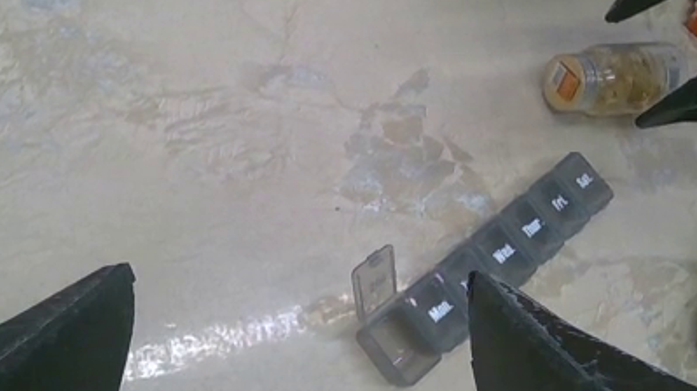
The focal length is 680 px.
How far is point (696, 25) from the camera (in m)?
0.57
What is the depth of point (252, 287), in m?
0.36
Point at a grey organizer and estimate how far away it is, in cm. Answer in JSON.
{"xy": [420, 323], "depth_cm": 35.6}
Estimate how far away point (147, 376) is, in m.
0.33
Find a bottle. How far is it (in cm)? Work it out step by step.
Position in the image: (610, 79)
Edge pixels: (543, 83), (681, 76)
Apparent size = √((681 - 543)² + (83 - 76)²) = 138 px
Actual size ≈ 9.6 cm
Distance from the camera = focal length · actual size / apparent size = 680 · 9.6 / 138 = 47.3 cm
